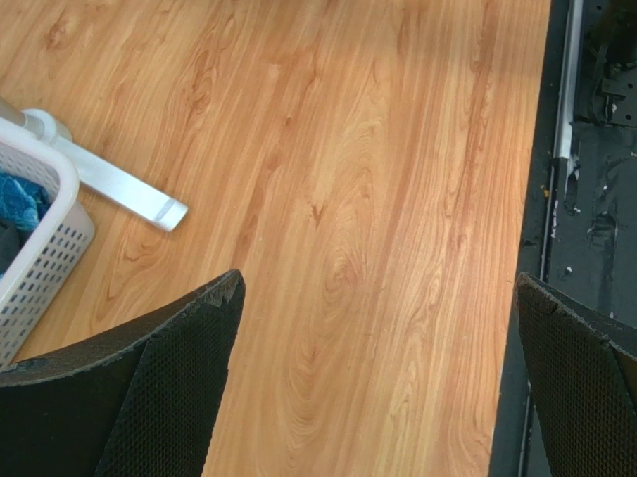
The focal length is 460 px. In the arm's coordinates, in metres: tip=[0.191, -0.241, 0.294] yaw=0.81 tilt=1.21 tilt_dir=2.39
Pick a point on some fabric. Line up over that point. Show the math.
Fabric: pixel (13, 198)
Spot straight below the gripper: (387, 350)
Error right in the picture ≈ -0.339 m
Error up in the picture ≈ 0.125 m
Picture right, in the arm's axes = (cos(yaw), sin(yaw)) = (cos(0.81), sin(0.81)) = (0.689, 0.724)
Picture up, in the arm's axes = (-sin(yaw), cos(yaw)) = (-0.724, 0.689)
Move = error right × picture right + error up × picture up = -0.339 × (0.689, 0.724) + 0.125 × (-0.724, 0.689) = (-0.324, -0.159) m
New position = tip + move = (0.191, -0.241) + (-0.324, -0.159) = (-0.133, -0.400) m
Length of the move = √((-0.324)² + (-0.159)²) = 0.361 m
Already lined up (within 0.02 m)? 0.361 ≥ 0.02, so no
